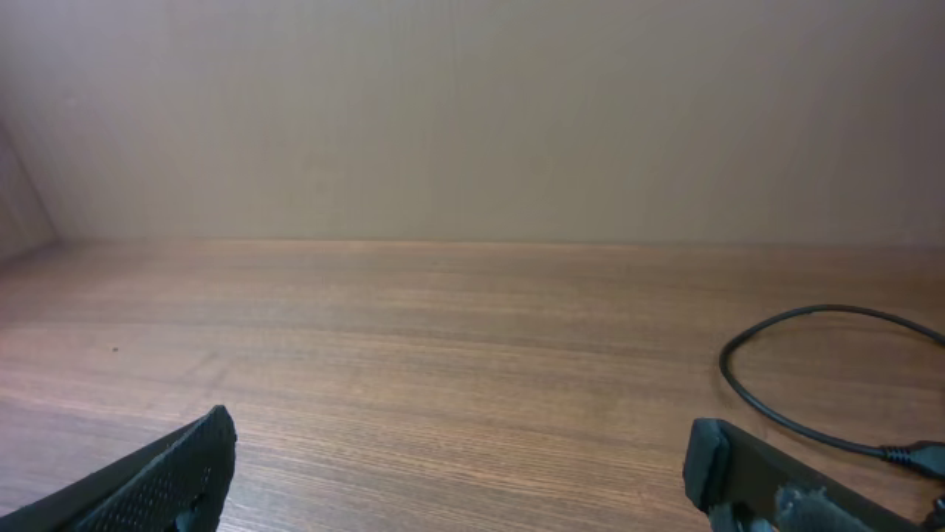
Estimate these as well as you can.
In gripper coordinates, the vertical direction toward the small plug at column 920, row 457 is down.
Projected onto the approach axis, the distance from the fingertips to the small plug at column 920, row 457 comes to 0.13 m.
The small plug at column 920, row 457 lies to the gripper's right.
